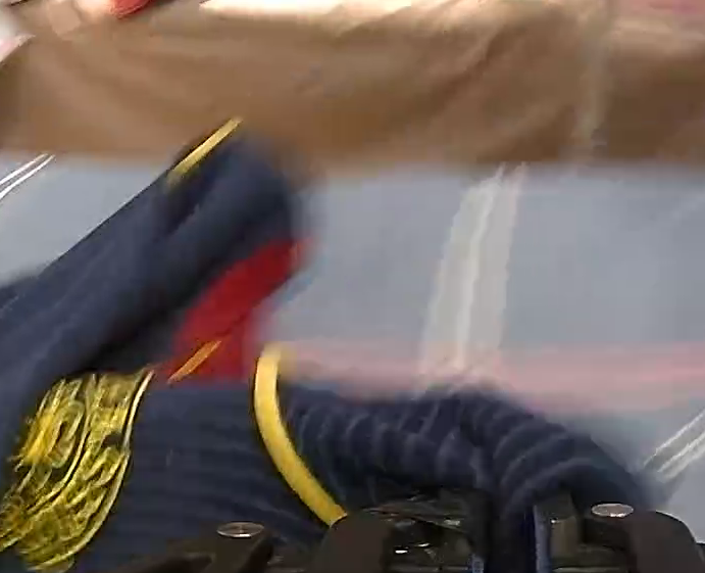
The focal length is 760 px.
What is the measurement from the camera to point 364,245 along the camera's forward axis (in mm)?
432

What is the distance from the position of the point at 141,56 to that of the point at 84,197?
757 mm

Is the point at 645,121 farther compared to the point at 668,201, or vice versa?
the point at 645,121

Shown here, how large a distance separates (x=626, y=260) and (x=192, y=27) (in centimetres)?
92.8

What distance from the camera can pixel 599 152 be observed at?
1100 mm

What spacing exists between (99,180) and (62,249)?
8.3 centimetres

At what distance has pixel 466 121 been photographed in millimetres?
1130

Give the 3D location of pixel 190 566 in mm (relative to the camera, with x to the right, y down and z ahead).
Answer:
(-21, 33, 86)

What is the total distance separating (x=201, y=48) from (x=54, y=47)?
285mm

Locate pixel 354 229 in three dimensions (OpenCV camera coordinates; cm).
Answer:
(0.1, -3.4, 45.1)

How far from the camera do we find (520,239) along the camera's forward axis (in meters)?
0.424

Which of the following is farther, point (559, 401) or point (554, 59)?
point (554, 59)

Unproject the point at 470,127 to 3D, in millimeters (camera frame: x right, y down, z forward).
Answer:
(176, -243, 1134)

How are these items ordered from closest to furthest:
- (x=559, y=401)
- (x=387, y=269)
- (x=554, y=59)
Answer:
(x=559, y=401) < (x=387, y=269) < (x=554, y=59)

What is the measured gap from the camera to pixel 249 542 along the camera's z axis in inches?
3.54

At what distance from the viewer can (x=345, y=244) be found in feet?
1.432

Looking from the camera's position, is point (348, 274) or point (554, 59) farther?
point (554, 59)

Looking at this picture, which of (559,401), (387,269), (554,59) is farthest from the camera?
(554,59)

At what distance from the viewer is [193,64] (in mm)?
1162

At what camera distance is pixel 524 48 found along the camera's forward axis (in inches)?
41.68

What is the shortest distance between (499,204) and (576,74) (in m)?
0.698

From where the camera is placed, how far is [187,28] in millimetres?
1137

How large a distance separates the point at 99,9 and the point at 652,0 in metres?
0.882
